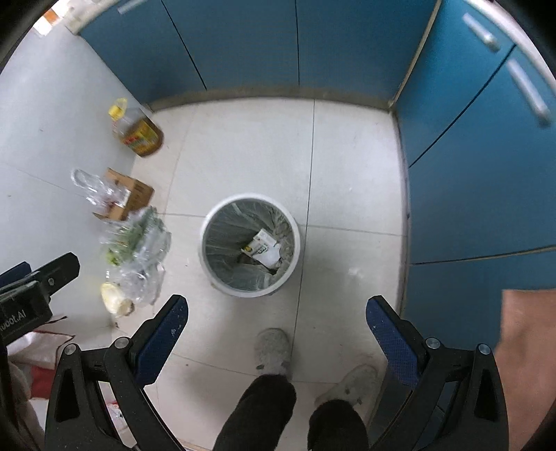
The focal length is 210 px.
Q1. distance camera the surface at column 342, row 371
A1. Roughly 64.9 cm.

Q2. Report the depth value at the surface at column 449, row 246.
A2. Roughly 38.4 cm.

Q3. Estimate how far from the lens the surface at column 220, row 378 is.
A3. Roughly 68.6 cm.

